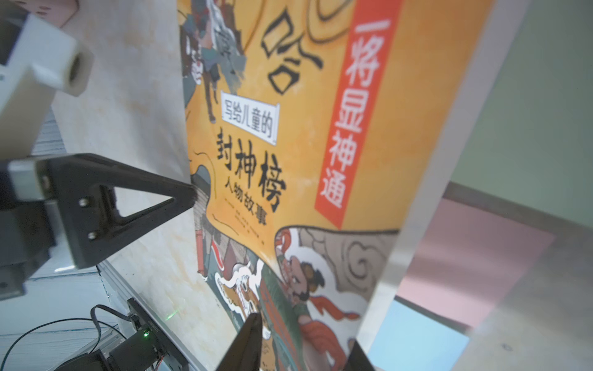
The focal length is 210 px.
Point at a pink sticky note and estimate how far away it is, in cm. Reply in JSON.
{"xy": [475, 270], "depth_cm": 8.7}
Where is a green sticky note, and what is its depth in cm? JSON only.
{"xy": [530, 144], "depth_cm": 6.8}
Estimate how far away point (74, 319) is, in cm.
53.3
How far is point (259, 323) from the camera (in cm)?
8.4
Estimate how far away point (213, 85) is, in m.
0.12
